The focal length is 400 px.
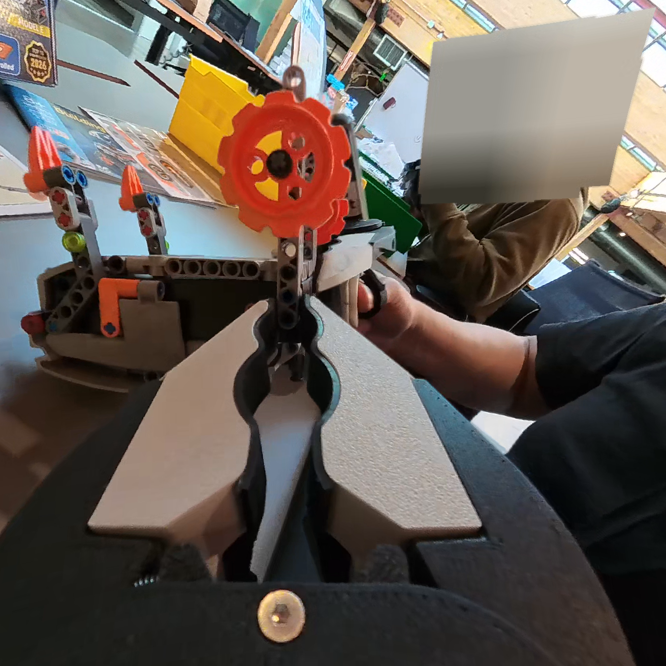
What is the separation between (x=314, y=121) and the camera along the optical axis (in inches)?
4.47

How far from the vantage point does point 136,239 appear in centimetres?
30.4

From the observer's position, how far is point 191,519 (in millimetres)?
63

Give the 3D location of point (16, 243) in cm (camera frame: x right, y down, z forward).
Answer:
(-19.1, -5.3, 21.8)

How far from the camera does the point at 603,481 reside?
0.918ft

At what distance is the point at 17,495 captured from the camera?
0.132 m

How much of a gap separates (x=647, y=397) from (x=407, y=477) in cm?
30.4

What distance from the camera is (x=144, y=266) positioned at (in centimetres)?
15.1

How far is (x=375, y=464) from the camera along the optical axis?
0.246 feet

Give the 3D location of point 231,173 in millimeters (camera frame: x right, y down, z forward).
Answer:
(-31, -46, 113)

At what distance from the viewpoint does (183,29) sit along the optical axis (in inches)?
99.22

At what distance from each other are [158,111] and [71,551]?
72.0cm

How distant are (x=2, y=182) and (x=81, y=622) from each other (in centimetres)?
31.0

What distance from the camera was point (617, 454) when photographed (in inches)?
11.32

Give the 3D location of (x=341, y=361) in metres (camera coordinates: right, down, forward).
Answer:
(0.001, 0.007, 0.102)
